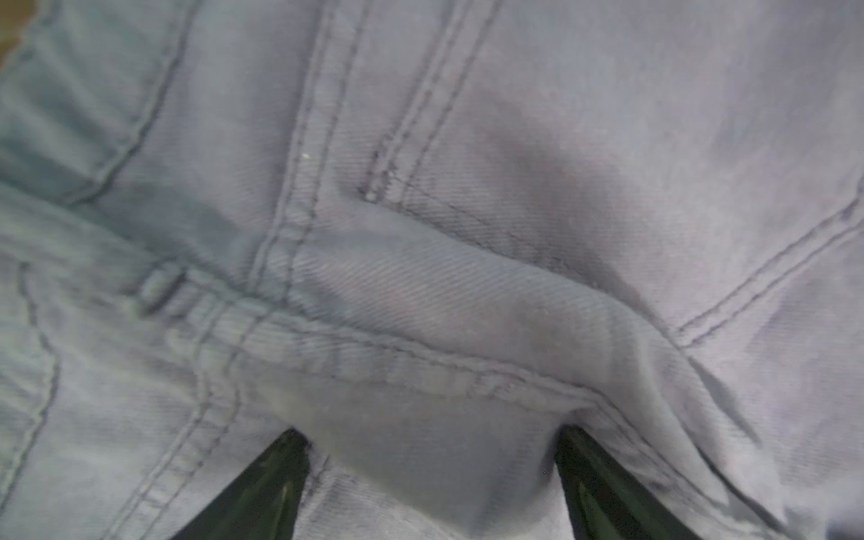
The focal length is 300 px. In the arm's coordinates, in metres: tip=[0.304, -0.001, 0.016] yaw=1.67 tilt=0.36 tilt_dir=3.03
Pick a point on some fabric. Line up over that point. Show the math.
Fabric: at (424, 231)
Going straight down, the gripper lands at: (430, 438)
Error right in the picture ≈ -0.001 m
Error up in the picture ≈ 0.061 m
Picture right, in the arm's axes = (cos(yaw), sin(yaw)) = (cos(1.67), sin(1.67)) = (-0.099, 0.995)
Picture up, in the arm's axes = (-sin(yaw), cos(yaw)) = (-0.995, -0.099)
Move = error right · picture right + error up · picture up = -0.001 · (-0.099, 0.995) + 0.061 · (-0.995, -0.099) = (-0.061, -0.007) m
Target = tip + move = (0.304, -0.001) + (-0.061, -0.007) = (0.243, -0.008) m
Distance to move = √((-0.061)² + (-0.007)²) = 0.061 m
Lined up before moving (within 0.02 m)? 0.061 ≥ 0.02, so no
